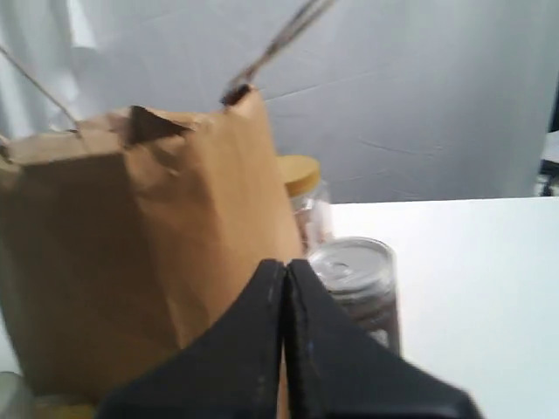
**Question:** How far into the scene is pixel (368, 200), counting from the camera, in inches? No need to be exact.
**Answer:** 44 inches

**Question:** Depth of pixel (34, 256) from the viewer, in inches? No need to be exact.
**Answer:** 9 inches

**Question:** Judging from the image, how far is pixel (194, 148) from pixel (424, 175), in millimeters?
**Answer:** 943 millimeters

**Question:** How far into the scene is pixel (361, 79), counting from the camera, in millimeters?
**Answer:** 985 millimeters

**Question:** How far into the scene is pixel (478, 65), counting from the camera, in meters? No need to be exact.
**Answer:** 0.92 meters

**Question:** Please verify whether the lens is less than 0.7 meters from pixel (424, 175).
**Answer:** No

